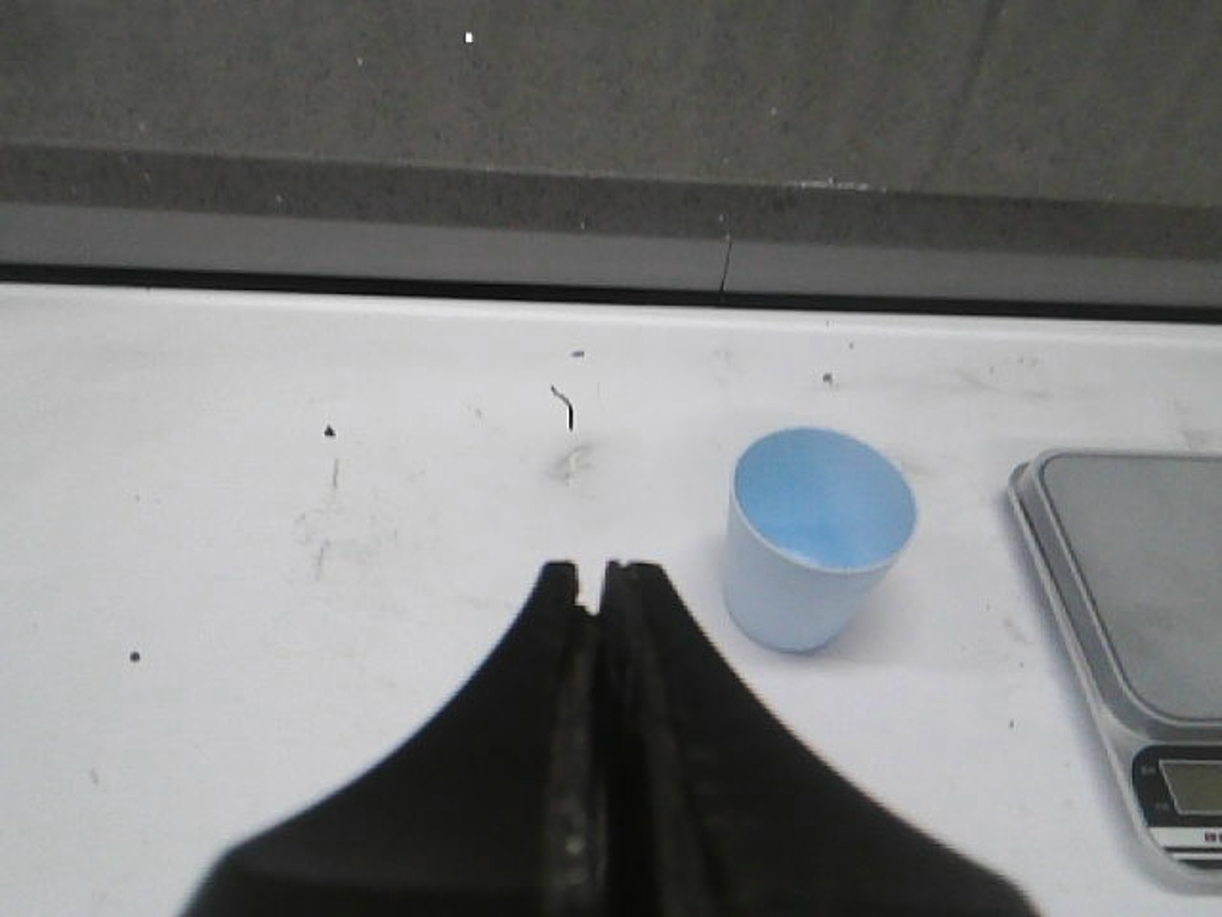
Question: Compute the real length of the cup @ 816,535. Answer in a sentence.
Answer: I'd guess 10.0 cm.

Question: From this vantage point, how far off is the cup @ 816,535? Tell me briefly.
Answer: Close to 44.9 cm.

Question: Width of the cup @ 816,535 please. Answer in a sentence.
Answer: My estimate is 7.0 cm.

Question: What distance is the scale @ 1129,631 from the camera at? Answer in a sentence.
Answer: It's 39.9 cm away.

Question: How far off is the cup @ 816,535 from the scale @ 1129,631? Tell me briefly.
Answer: Around 13.5 cm.

